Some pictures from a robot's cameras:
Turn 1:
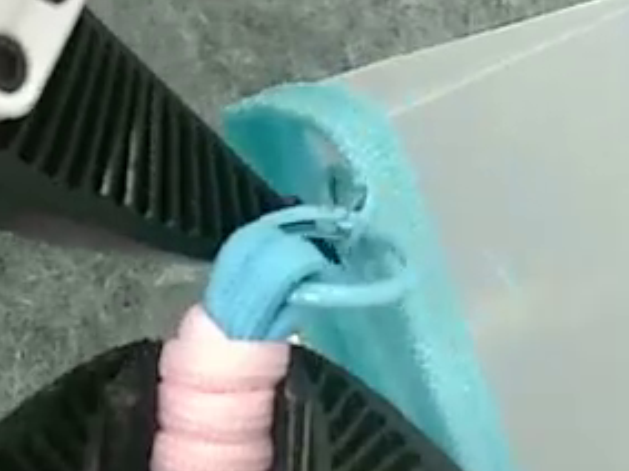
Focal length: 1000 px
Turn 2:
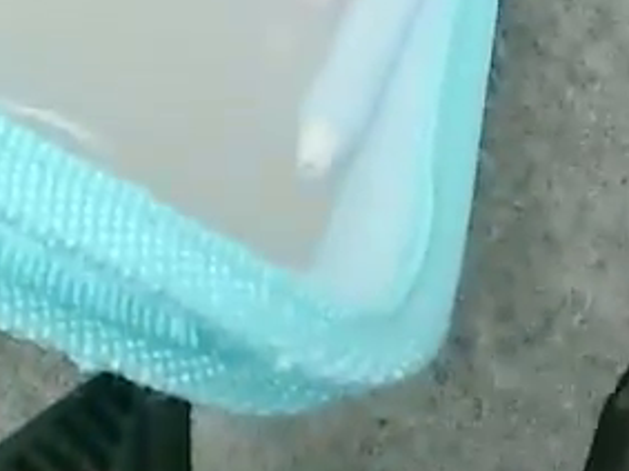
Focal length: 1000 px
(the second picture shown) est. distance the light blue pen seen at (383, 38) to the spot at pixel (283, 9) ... 2.4 centimetres
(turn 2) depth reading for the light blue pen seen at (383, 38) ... 22.6 centimetres
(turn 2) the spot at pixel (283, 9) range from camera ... 22.6 centimetres
